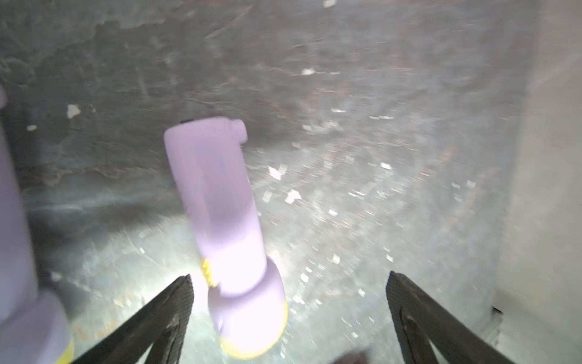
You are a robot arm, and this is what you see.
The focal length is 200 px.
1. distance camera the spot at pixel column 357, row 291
8.5 in.
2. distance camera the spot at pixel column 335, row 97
6.6 in.
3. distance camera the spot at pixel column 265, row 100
5.5 in.
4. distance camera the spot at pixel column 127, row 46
4.0 in.
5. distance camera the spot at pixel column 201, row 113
4.8 in.
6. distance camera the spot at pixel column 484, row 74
11.2 in.
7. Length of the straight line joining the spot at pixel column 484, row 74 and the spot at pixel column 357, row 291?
12.8 in.
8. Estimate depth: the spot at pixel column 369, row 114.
7.4 in.
